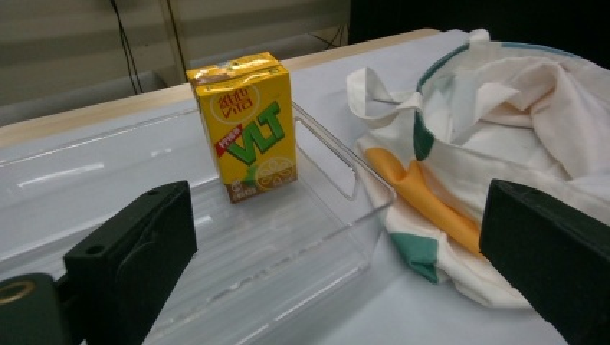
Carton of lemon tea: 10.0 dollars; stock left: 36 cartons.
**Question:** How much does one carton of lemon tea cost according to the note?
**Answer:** One carton of lemon tea costs 10.0 dollars.

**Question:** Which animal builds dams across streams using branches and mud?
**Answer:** Beavers build dams across streams using branches and mud.

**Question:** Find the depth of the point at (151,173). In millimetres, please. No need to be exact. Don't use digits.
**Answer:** Three hundred three millimetres.

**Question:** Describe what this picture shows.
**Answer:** A yellow drink carton stands on a clear plastic tray beside a crumpled white cloth item with green and orange patches, with dark gripper fingers in the foreground.

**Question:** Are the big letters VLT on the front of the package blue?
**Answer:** No, they are green.

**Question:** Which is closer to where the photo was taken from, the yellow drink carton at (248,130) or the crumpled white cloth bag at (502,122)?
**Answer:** The yellow drink carton.

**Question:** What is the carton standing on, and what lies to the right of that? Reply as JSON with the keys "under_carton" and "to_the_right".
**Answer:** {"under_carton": "clear plastic tray", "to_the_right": "white cloth bag"}

